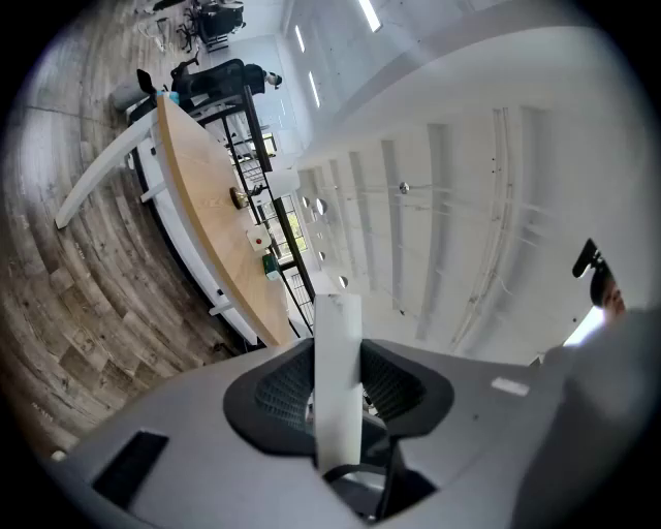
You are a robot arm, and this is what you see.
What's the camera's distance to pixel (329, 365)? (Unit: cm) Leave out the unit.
9
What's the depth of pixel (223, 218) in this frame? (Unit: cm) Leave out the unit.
55
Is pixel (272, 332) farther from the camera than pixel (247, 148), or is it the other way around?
pixel (247, 148)
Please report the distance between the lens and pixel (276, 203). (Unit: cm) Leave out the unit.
121
